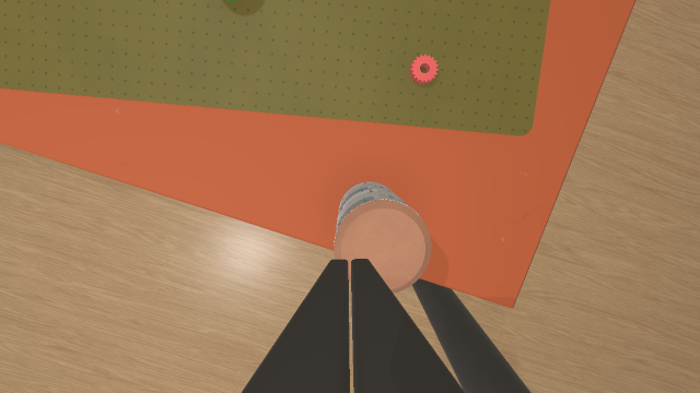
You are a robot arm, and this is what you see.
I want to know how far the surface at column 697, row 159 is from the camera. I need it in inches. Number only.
44.6
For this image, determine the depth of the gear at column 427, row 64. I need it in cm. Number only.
31.4
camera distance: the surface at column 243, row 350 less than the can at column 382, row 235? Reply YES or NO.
NO
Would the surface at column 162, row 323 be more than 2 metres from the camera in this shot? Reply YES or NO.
NO
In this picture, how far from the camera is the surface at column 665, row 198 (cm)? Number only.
114.5
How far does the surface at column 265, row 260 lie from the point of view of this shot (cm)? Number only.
115.7
